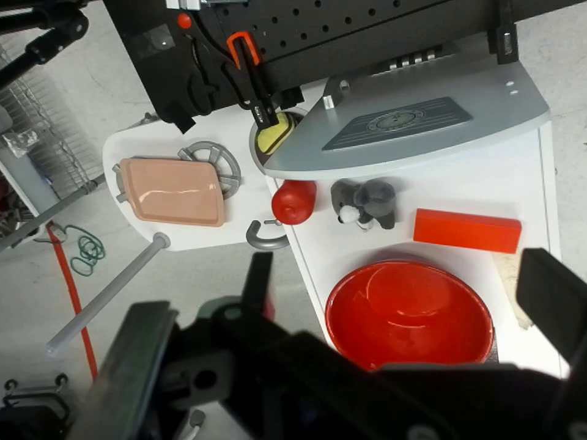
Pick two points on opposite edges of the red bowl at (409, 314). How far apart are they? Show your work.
Real size ≈ 15.4 cm
Opposite edges: (325, 318), (487, 308)
Size in the image = √((487 − 325)² + (318 − 308)²) = 162 px
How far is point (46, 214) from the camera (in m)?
1.330
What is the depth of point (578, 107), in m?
1.073
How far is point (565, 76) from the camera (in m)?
1.047
